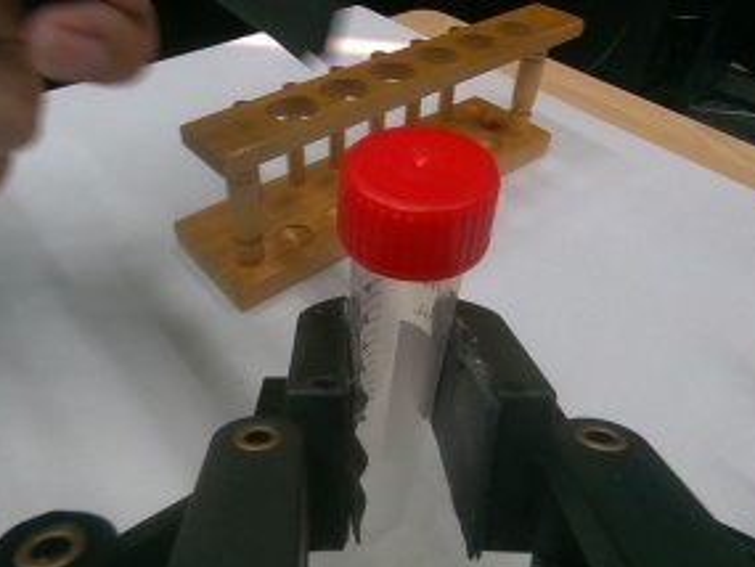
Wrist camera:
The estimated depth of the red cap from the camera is 59 millimeters.
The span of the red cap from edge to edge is 16 millimeters.
